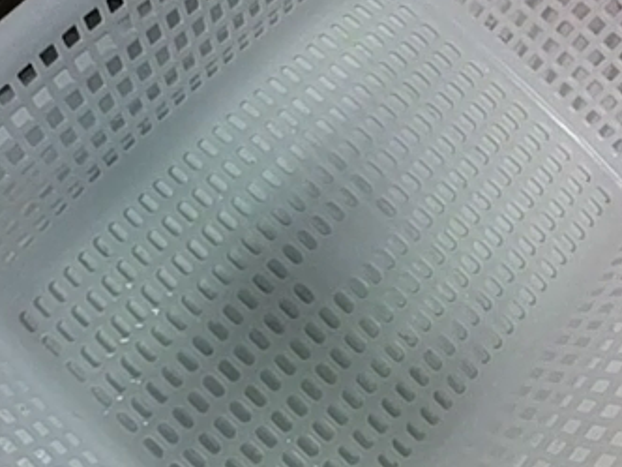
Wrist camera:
1. Give the depth of point (268, 115) relative to the camera. Reply in plain English.
Close to 0.309 m.
2. Work out how far point (169, 100) is from the camera's viewpoint. Reply in plain English.
I'd say 0.282 m.
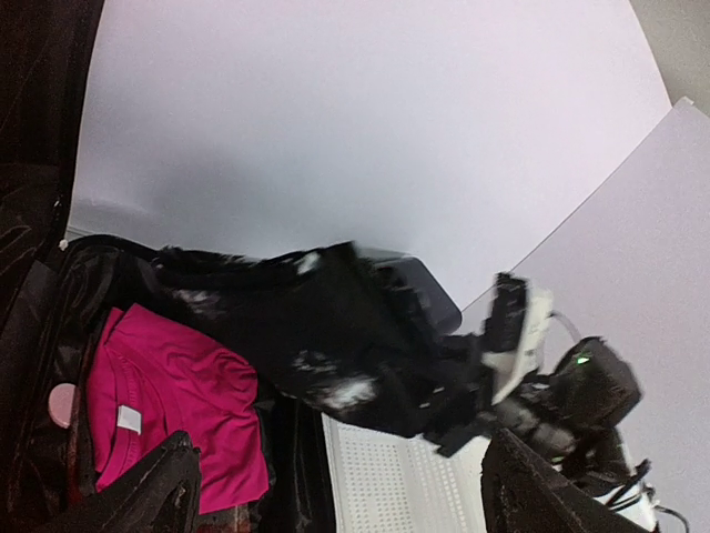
3. Give the depth of point (246, 455) relative to the camera. Reply in plain English.
Close to 0.387 m.
4. Work out how far point (514, 342) is from the camera's viewpoint. Reply in plain English.
I'd say 0.240 m.
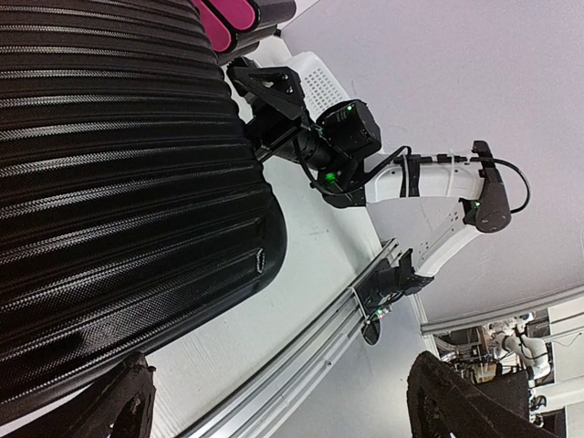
5. Give the depth of point (483, 192) relative to the camera. Reply in plain English.
Close to 0.387 m.
6. Work out how far point (402, 32) is from the camera's viewpoint. Reply in plain English.
I'd say 0.698 m.
